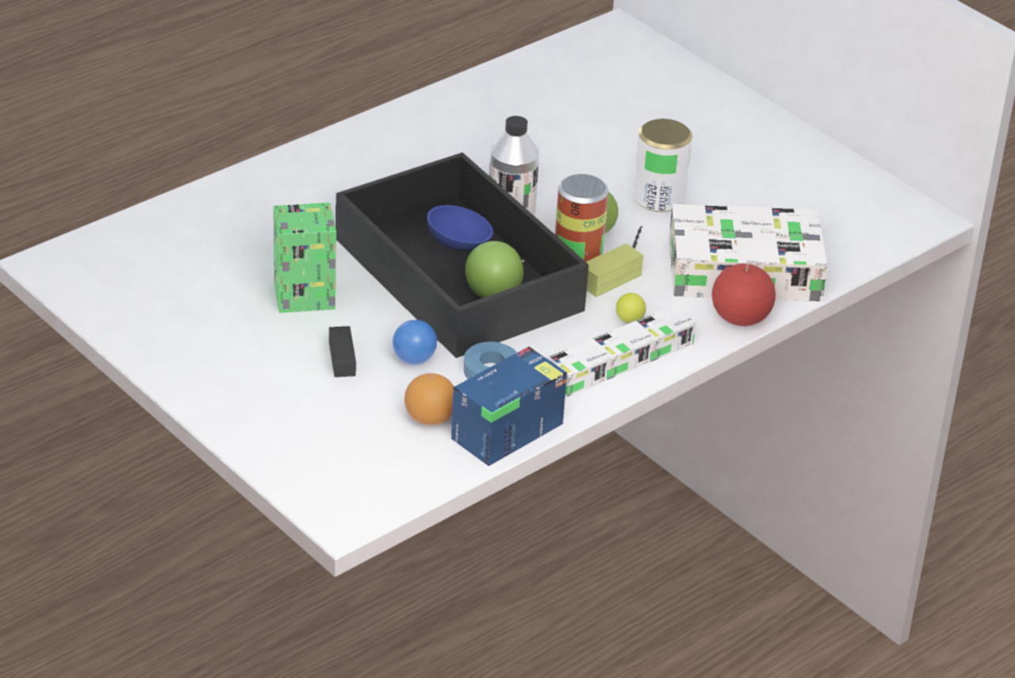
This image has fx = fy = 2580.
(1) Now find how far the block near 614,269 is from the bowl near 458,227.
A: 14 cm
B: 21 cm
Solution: B
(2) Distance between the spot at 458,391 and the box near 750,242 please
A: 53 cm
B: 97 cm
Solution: A
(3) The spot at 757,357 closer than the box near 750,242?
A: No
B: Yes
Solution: A
